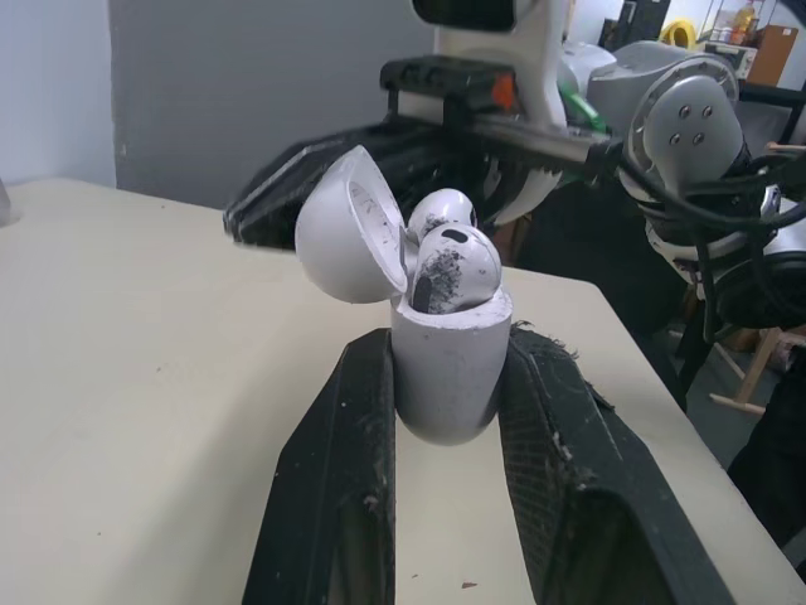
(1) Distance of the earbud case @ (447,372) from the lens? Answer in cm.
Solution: 7.9
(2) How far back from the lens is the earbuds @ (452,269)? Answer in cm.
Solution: 7.8
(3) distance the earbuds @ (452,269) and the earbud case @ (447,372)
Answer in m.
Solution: 0.016
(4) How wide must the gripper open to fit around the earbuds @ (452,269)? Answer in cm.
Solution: 1.4
